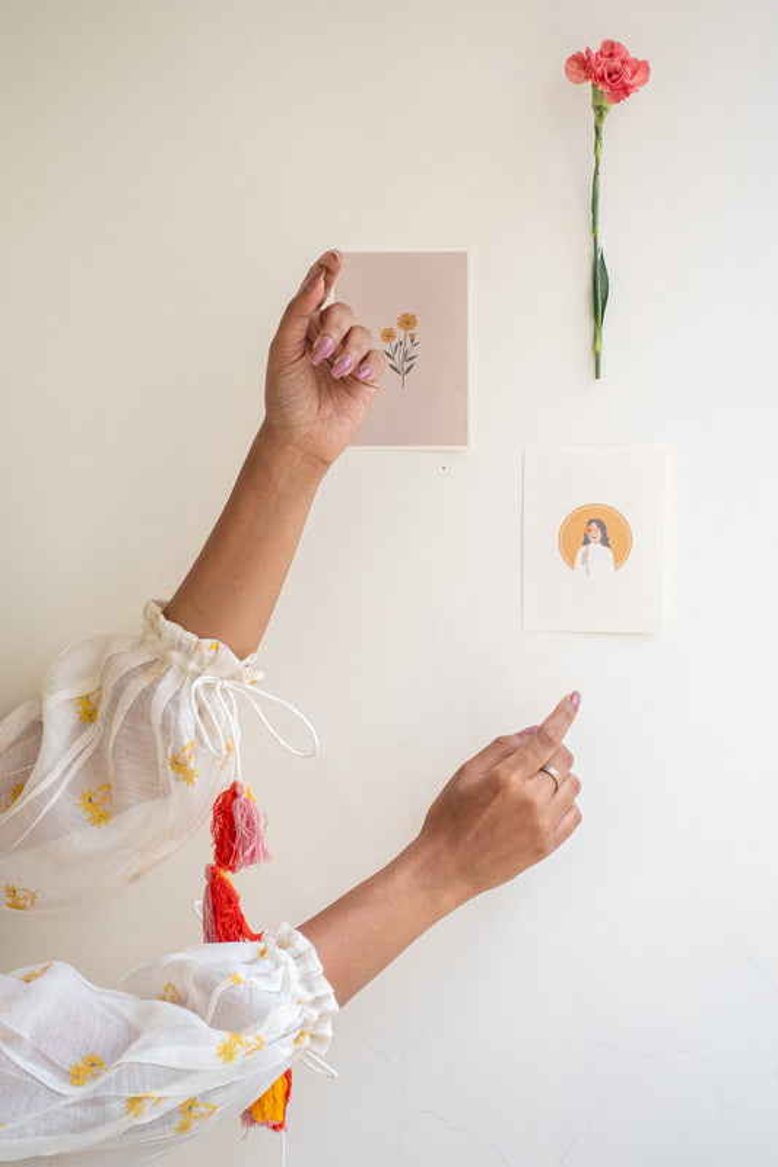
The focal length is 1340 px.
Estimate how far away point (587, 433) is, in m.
1.055
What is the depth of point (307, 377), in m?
0.932
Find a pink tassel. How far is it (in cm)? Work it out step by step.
Pixel: (248, 830)
Edge pixels: (243, 782), (253, 865)
Size in pixels = sqrt((253 - 243)**2 + (865 - 782)**2) = 84 px
Actual size ~ 5.8 cm
Distance = focal length * actual size / size in pixels = 1340 * 5.8 / 84 = 92.5 cm
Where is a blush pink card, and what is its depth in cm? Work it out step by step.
Pixel: (415, 343)
Edge pixels: (402, 251), (428, 447)
Size in pixels = sqrt((428 - 402)**2 + (447 - 251)**2) = 198 px
Actual size ~ 15.5 cm
Distance = focal length * actual size / size in pixels = 1340 * 15.5 / 198 = 104.9 cm
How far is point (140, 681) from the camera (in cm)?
91.8
